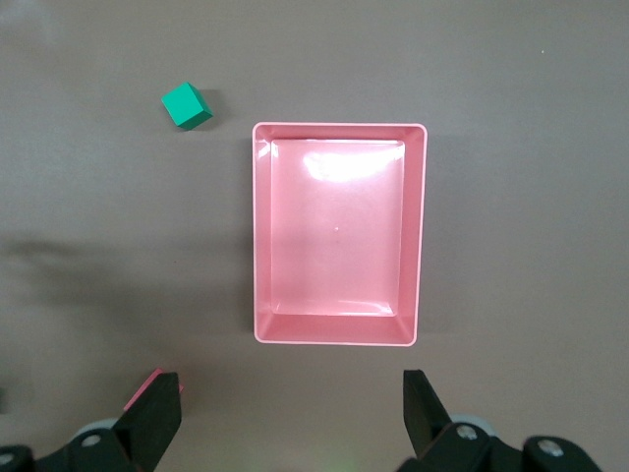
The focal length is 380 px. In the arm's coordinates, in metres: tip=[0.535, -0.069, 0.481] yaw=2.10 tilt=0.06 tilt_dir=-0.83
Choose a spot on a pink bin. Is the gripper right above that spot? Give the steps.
Pink bin: at (339, 126)
Where the gripper would land: (324, 236)
Offset right in the image: about 0.025 m
Offset up in the image: about 0.165 m
Image right, in the arm's axes = (cos(yaw), sin(yaw)) = (cos(2.10), sin(2.10)) = (-0.505, 0.863)
Image up, in the arm's axes = (-sin(yaw), cos(yaw)) = (-0.863, -0.505)
Move = offset right * image right + offset up * image up = 0.025 * (-0.505, 0.863) + 0.165 * (-0.863, -0.505) = (-0.155, -0.062) m
Target = tip + move = (0.535, -0.069) + (-0.155, -0.062) = (0.380, -0.131) m
Length of the move = sqrt((-0.155)^2 + (-0.062)^2) = 0.167 m
Lined up (within 0.02 m)? 0.167 >= 0.02, so no
